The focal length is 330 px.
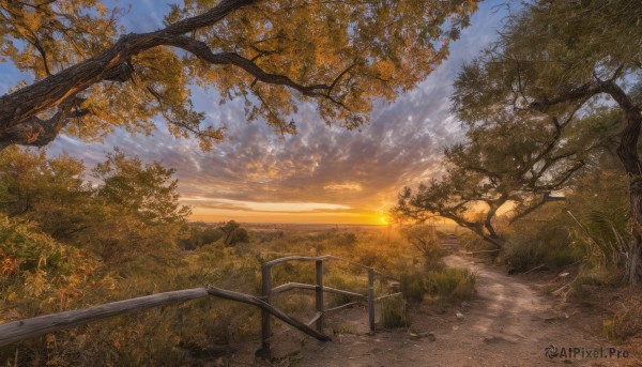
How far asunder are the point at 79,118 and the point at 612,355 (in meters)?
11.4

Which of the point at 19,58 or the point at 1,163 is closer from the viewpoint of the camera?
the point at 19,58

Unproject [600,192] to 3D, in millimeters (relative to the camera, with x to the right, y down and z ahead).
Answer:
(9474, 290, 11125)

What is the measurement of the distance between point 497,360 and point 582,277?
17.5 feet

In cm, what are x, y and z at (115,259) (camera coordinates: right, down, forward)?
(-616, 227, 983)

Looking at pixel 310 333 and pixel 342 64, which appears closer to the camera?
pixel 310 333

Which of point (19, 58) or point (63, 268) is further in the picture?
point (19, 58)

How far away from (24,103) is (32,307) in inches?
119

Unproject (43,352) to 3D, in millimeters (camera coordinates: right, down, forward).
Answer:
(-2311, 1407, 2734)

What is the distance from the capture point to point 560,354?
475 centimetres

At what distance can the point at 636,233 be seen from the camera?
7074mm

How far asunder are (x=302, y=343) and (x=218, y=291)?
2.46m

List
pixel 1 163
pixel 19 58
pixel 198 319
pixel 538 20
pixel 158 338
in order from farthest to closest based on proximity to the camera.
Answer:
1. pixel 1 163
2. pixel 19 58
3. pixel 538 20
4. pixel 198 319
5. pixel 158 338

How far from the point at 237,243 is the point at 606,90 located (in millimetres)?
22938

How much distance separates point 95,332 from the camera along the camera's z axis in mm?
3031

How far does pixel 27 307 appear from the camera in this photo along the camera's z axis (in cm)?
317

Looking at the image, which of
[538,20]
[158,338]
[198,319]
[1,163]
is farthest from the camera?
[1,163]

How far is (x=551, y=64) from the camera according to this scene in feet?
17.0

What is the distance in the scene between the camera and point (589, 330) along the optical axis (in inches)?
227

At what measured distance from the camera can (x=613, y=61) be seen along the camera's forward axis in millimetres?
4699

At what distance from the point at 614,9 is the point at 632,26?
30 cm

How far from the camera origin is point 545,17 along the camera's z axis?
482 centimetres

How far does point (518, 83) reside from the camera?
8.05m
